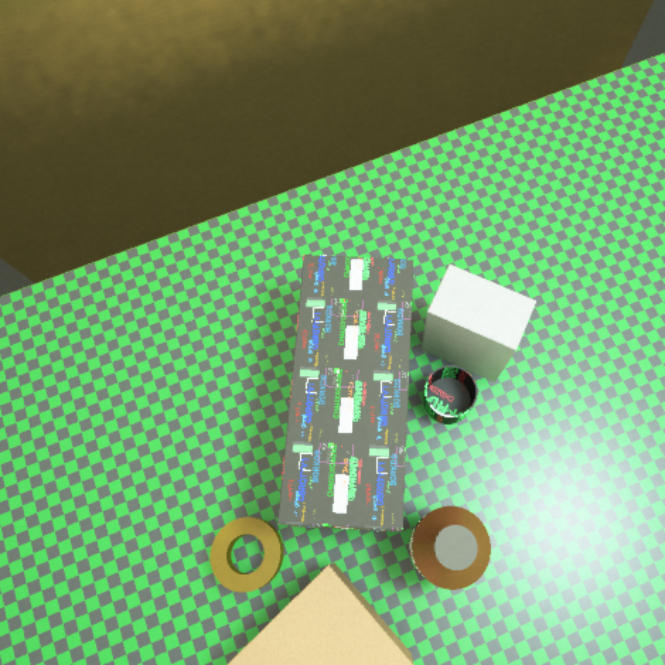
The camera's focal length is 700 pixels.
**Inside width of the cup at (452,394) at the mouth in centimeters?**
approximately 4.3 cm

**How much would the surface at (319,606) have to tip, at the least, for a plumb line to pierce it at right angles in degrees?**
approximately 0°

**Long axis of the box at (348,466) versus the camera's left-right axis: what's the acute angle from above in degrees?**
approximately 86°

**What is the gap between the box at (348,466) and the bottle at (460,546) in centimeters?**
approximately 0.9 cm

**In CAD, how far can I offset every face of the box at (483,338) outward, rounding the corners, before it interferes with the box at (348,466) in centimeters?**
approximately 1.3 cm

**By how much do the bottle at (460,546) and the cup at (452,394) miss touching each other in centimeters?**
approximately 7.5 cm

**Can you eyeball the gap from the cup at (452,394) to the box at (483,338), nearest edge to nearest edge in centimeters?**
approximately 1.1 cm

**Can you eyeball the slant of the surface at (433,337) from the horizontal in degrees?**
approximately 90°

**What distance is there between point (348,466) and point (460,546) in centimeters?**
approximately 9.8 cm

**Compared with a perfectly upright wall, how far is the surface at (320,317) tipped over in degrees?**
approximately 90°

